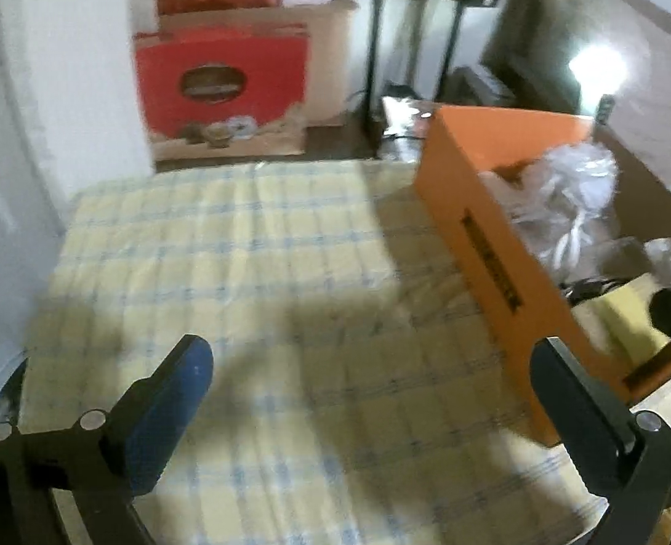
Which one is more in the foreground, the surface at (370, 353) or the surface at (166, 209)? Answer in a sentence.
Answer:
That's the surface at (370, 353).
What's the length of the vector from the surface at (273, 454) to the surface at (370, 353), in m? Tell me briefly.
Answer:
Just about 0.098 m.
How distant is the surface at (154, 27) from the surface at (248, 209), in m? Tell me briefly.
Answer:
About 0.450 m.
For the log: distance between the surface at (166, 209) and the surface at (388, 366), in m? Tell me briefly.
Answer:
approx 0.243 m
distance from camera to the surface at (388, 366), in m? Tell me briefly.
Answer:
Estimated at 0.256 m.
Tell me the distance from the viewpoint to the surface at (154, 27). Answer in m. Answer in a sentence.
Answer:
The depth is 0.496 m.
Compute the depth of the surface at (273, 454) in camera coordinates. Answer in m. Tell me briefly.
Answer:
About 0.212 m.
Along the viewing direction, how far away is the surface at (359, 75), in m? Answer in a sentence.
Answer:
The camera is 0.990 m from the surface at (359, 75).
